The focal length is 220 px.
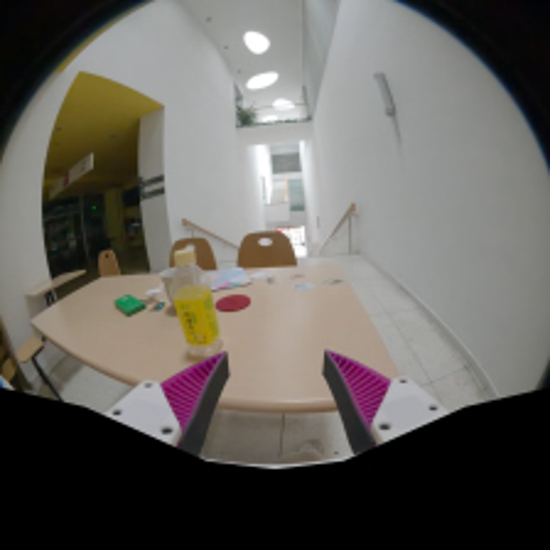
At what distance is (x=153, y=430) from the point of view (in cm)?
5.4

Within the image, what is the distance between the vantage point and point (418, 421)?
5.5 centimetres

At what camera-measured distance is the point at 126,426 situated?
50mm
